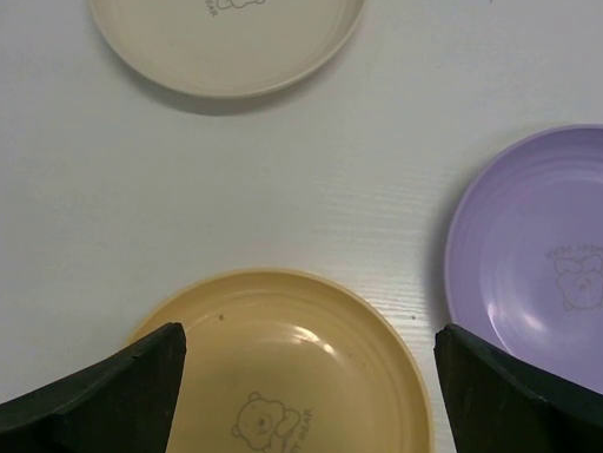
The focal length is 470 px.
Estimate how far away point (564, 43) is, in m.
0.34
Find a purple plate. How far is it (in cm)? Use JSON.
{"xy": [565, 251], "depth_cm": 30.5}
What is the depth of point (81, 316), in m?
0.30
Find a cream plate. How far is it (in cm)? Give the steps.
Position in the image: (207, 37)
Edge pixels: (105, 37), (348, 37)
Apparent size = 348 - 105 = 243 px
True size ~ 16.5 cm
Depth = focal length * true size / apparent size = 470 * 16.5 / 243 = 31.9 cm
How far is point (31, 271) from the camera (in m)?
0.30
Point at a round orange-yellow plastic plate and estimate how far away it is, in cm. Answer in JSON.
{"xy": [302, 434], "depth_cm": 28.6}
